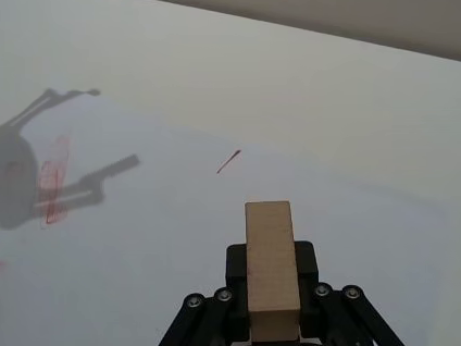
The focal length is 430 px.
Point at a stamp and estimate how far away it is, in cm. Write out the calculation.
Location: (271, 260)
Edges: (245, 273), (297, 270)
Size in the image = √((297 - 245)² + (273 - 270)²) = 52 px
True size ≈ 1.8 cm
Depth = focal length · true size / size in the image = 430 · 1.8 / 52 = 14.9 cm
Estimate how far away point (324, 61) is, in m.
0.319
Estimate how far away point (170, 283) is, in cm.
22.0
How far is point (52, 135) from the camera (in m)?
0.302
